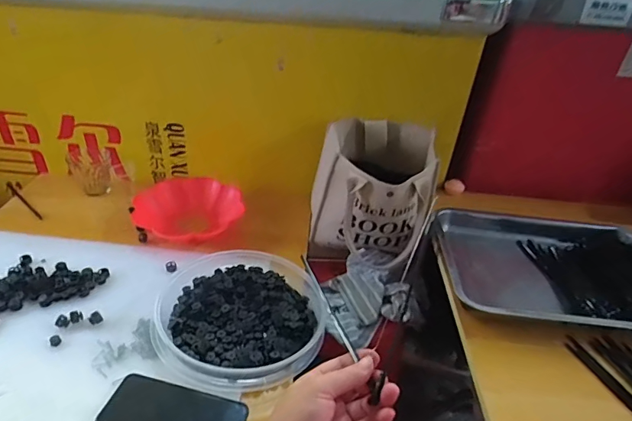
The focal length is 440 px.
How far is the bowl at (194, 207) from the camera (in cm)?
84.7
